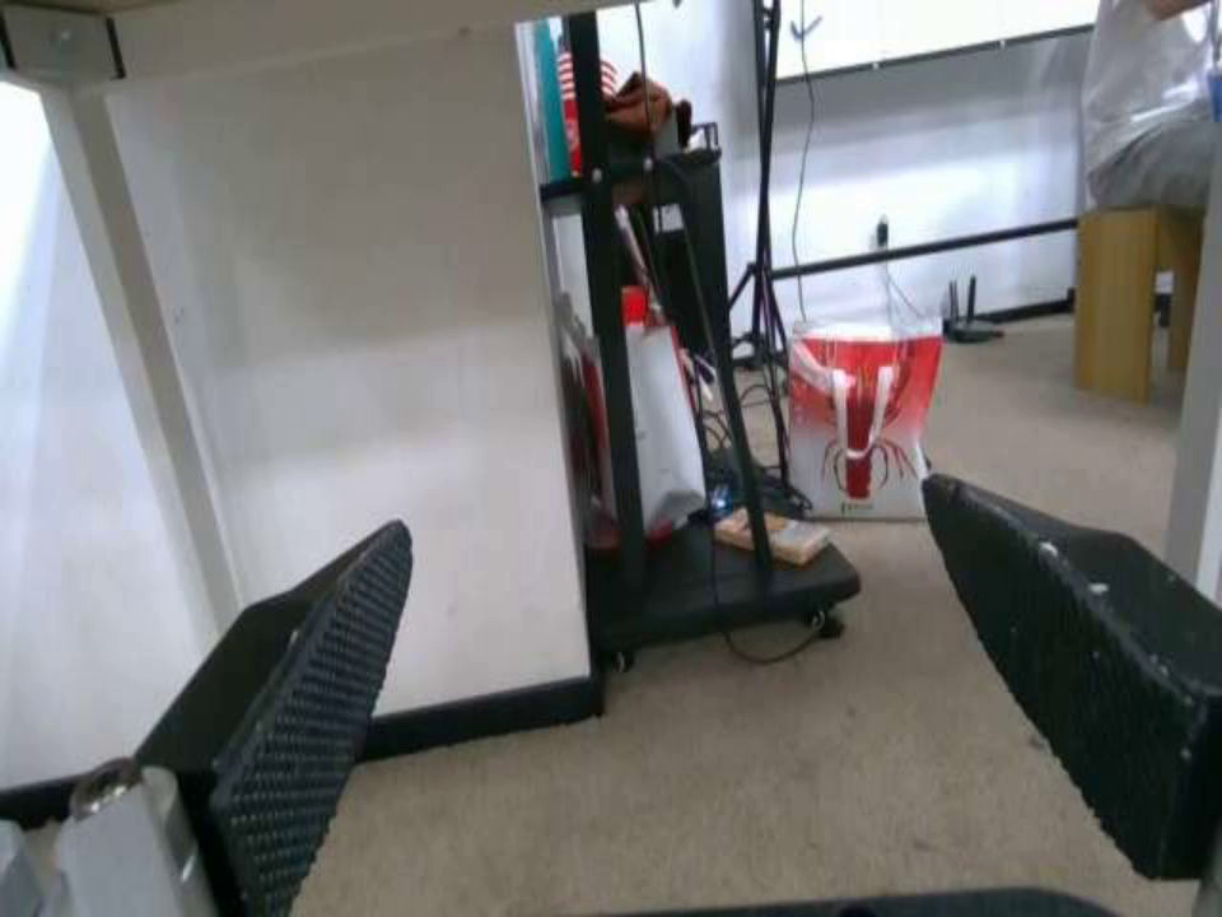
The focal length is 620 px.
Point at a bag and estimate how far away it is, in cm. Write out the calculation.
Pixel: (863, 377)
Endpoints: (791, 420), (924, 420)
Apparent size = 924 - 791 = 133 px
Physical size ≈ 25.7 cm
Depth = focal length · physical size / apparent size = 620 · 25.7 / 133 = 119.8 cm
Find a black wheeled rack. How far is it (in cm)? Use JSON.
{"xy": [685, 587], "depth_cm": 99.9}
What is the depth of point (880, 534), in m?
1.25
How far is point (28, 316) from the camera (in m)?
0.74
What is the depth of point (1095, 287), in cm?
179.7
